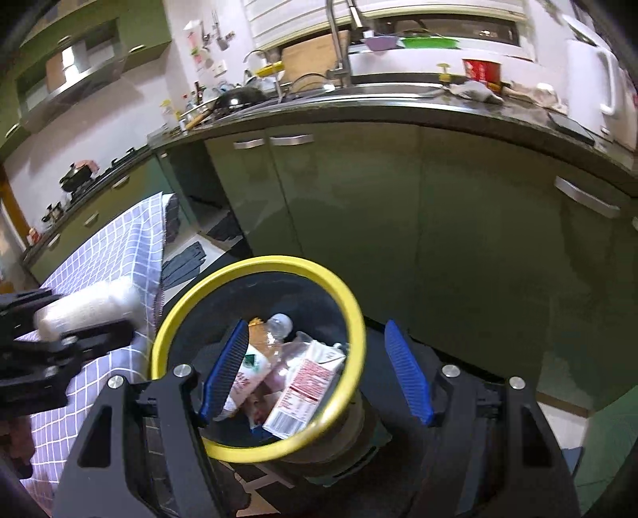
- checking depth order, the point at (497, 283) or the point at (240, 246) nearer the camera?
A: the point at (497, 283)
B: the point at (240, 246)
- A
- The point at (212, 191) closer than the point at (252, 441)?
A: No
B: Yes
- A
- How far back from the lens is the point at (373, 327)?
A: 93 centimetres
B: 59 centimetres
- A
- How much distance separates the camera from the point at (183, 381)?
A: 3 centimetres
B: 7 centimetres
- B
